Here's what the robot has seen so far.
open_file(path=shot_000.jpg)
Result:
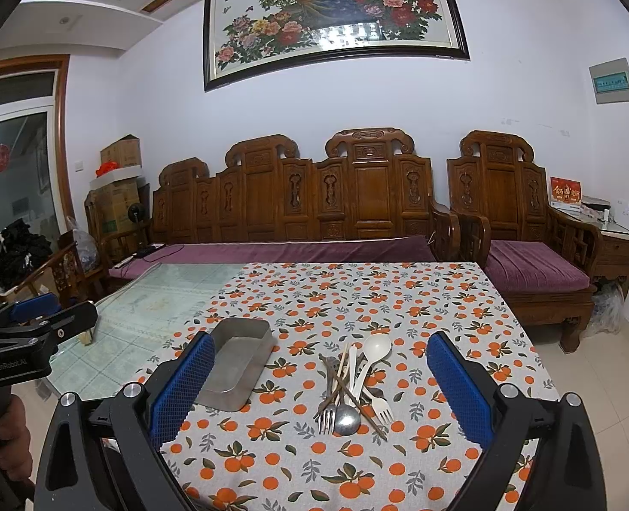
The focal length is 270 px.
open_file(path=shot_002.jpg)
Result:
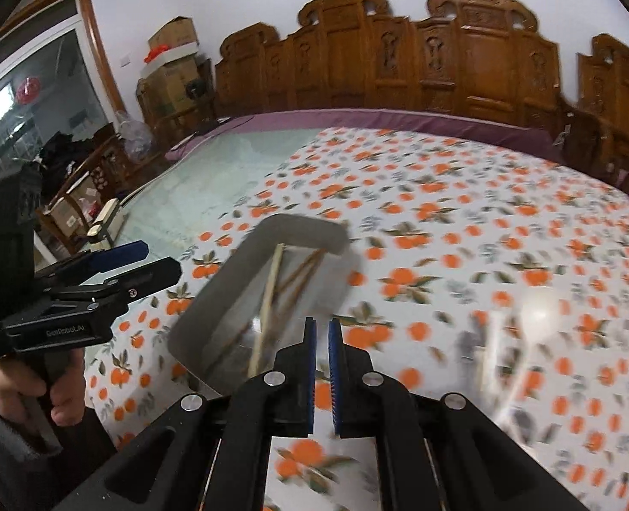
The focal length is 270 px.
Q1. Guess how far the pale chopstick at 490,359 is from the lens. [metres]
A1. 0.19

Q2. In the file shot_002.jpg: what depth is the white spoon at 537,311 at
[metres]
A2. 0.19

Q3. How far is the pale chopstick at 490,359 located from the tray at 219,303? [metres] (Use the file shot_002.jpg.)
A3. 0.29

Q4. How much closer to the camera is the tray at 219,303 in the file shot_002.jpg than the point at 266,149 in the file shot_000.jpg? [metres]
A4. 1.31

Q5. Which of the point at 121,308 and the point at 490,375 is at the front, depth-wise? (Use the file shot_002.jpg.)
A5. point at 121,308

